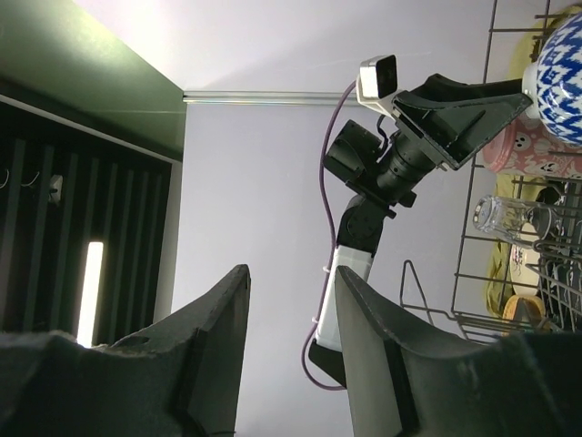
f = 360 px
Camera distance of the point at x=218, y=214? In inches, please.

42.6in

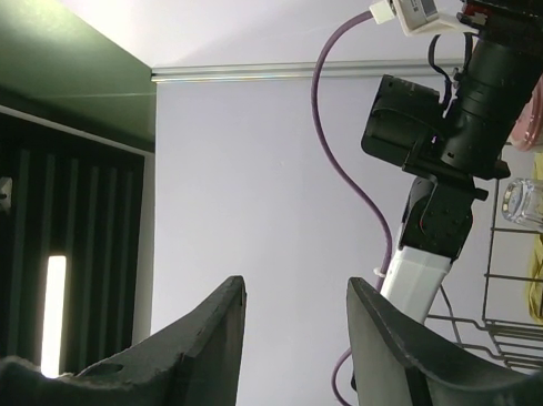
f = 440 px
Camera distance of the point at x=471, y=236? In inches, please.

35.6in

